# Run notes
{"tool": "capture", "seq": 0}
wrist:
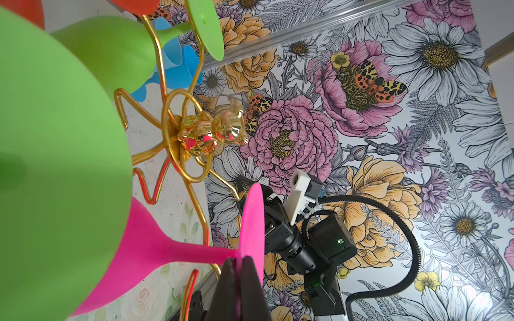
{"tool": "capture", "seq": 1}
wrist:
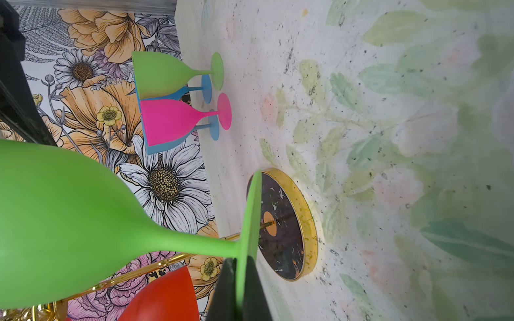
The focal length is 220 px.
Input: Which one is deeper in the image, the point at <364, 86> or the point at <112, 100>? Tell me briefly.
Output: The point at <112, 100> is farther.
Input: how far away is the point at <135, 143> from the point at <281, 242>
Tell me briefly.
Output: Roughly 0.545 m in a straight line.
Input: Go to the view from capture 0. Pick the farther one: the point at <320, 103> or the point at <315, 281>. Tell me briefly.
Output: I think the point at <320, 103>.
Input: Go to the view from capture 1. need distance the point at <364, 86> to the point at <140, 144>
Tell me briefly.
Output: Just about 0.648 m.
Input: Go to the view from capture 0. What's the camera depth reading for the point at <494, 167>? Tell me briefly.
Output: Maybe 0.708 m.
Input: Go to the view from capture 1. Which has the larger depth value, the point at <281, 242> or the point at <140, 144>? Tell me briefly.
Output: The point at <140, 144>, by depth.
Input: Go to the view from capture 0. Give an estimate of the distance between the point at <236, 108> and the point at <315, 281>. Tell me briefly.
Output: approx 0.385 m
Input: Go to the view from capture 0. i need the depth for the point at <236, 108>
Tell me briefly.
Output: 0.152 m, roughly.
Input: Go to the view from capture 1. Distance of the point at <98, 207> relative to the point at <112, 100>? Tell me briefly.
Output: ~0.686 m
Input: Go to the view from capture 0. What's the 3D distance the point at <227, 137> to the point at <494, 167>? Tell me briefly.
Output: approx 0.898 m
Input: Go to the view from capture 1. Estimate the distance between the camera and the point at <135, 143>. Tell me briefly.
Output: The depth is 0.656 m.
